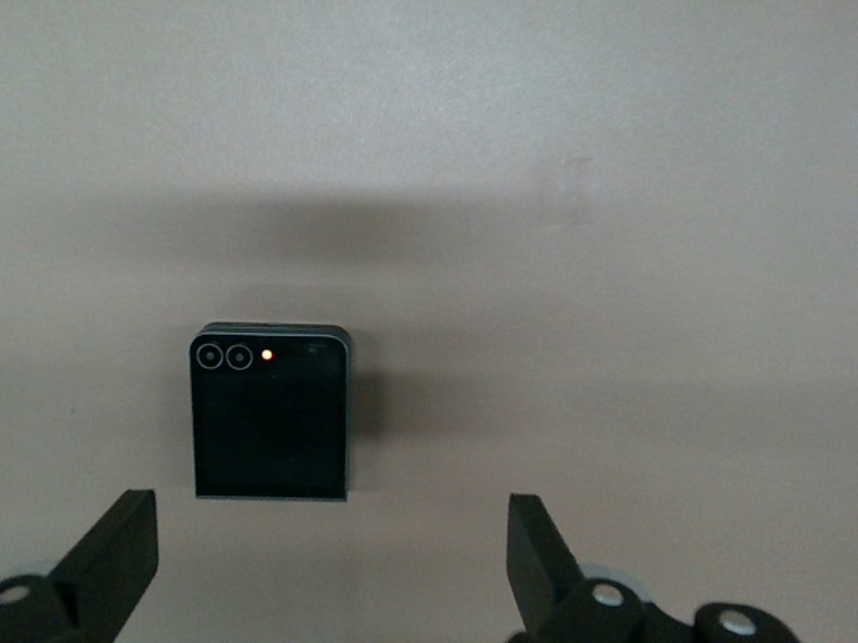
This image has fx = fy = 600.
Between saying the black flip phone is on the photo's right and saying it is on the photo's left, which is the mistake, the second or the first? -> the first
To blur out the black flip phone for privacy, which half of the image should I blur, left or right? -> left
